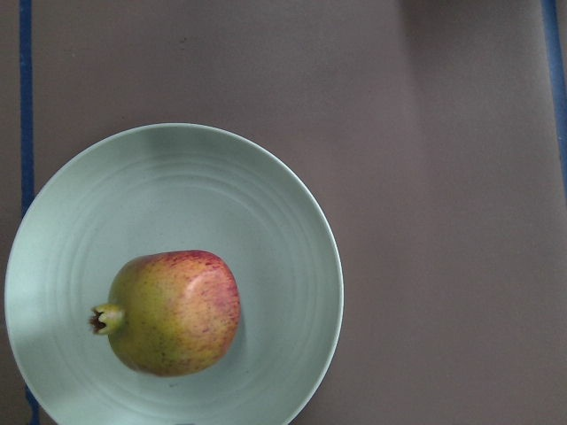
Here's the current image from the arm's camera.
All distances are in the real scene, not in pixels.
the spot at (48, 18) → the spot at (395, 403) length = 39.6 centimetres.
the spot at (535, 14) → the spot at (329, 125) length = 17.7 centimetres.
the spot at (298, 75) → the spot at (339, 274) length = 15.3 centimetres.
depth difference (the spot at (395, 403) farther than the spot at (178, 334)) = 5.5 centimetres.
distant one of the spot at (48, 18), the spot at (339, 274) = The spot at (48, 18).
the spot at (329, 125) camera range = 30.8 centimetres.
